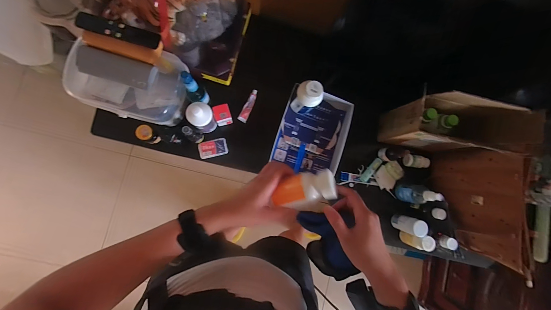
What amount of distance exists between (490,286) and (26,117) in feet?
7.482

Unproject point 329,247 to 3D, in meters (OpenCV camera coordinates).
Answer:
(0.085, 0.146, 0.379)

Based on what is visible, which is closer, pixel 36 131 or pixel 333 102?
pixel 333 102

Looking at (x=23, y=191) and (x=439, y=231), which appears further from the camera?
(x=23, y=191)

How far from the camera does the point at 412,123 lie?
0.623 metres

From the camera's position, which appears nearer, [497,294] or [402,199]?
[402,199]

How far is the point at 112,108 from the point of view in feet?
1.986

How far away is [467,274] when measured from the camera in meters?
1.117

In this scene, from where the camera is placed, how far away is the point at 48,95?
1.191 meters

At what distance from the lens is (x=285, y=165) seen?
1.305 ft

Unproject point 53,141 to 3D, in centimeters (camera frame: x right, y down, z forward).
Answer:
(-117.9, -7.0, 126.9)

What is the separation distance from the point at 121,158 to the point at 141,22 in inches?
29.60

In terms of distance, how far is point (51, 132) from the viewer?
125.6 centimetres

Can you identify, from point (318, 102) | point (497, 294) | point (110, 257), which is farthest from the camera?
point (497, 294)

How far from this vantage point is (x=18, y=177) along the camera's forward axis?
121.4 centimetres

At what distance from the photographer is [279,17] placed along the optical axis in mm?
758

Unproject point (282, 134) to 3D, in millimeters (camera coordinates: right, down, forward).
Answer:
(22, -64, 752)

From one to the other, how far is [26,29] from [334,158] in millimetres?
921

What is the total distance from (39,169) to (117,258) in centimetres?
144.3

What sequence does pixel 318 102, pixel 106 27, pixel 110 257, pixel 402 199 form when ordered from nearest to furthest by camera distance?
pixel 110 257, pixel 106 27, pixel 318 102, pixel 402 199

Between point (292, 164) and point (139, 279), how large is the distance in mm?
517

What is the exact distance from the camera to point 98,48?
555 millimetres

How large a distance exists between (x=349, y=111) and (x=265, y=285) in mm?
565
